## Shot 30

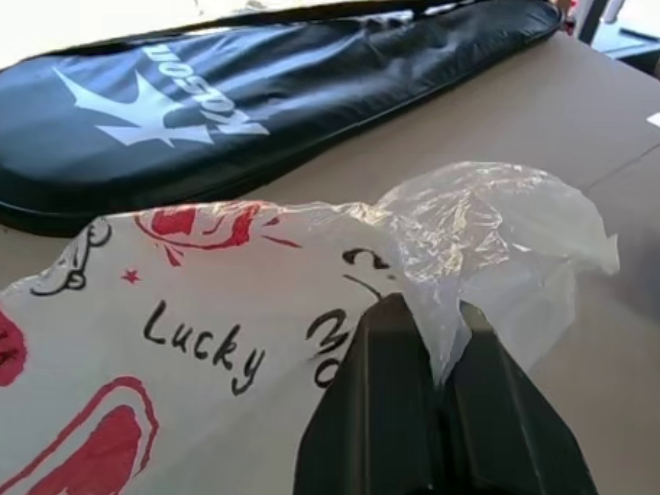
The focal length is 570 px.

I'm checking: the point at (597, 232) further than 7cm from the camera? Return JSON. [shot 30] {"result": true}
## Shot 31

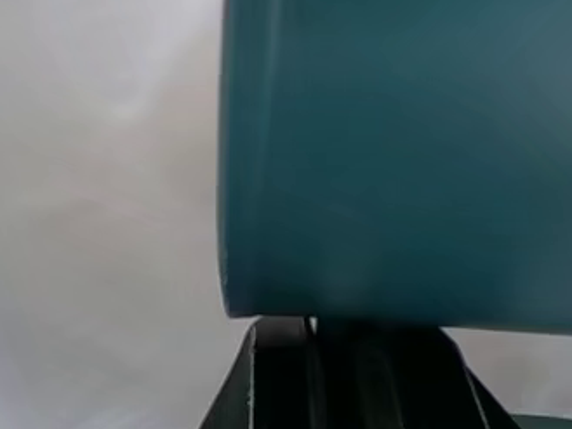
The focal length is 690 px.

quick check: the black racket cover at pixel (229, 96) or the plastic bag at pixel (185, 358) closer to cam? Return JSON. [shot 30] {"result": "plastic bag"}
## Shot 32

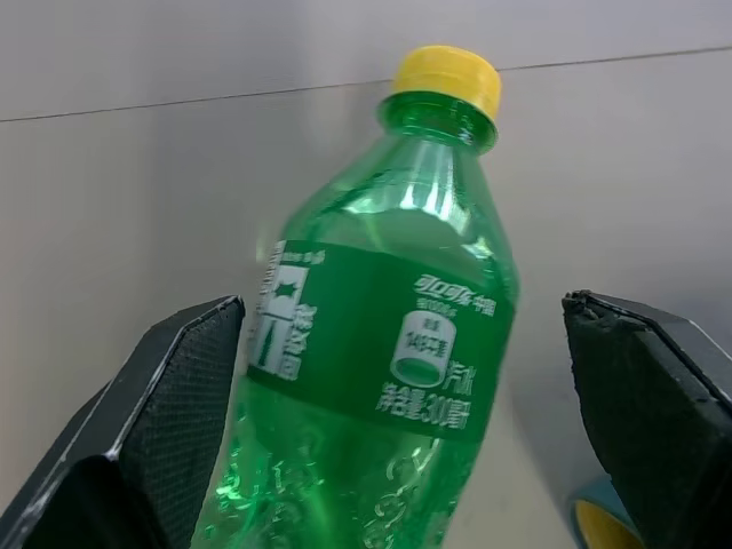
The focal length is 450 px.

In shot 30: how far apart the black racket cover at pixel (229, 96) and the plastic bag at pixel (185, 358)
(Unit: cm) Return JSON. {"result_cm": 36.0}
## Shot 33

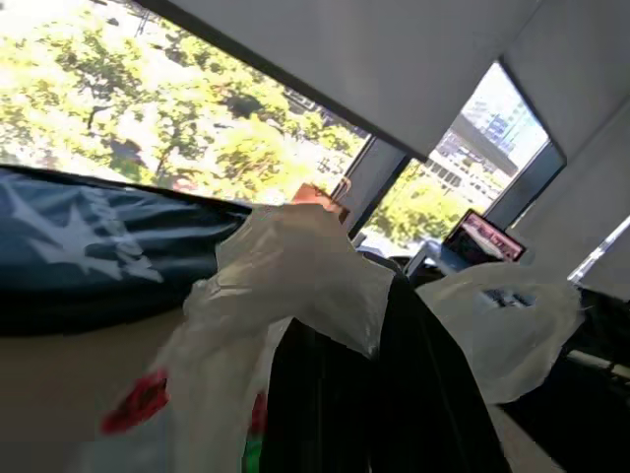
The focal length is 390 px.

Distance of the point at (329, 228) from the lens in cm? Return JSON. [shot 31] {"result_cm": 6.5}
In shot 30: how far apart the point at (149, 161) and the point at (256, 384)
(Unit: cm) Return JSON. {"result_cm": 30.5}
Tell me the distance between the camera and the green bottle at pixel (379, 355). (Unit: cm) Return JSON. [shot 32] {"result_cm": 8.7}
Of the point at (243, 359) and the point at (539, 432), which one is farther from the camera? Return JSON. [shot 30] {"result": "point at (243, 359)"}
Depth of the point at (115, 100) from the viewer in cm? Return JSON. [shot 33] {"result_cm": 79.4}
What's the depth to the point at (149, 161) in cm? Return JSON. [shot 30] {"result_cm": 39.8}
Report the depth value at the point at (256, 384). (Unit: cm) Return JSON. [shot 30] {"result_cm": 12.5}
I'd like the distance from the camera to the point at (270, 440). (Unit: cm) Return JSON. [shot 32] {"result_cm": 9.1}
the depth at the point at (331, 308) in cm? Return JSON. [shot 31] {"result_cm": 7.3}
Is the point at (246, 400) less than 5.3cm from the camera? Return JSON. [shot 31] {"result": false}
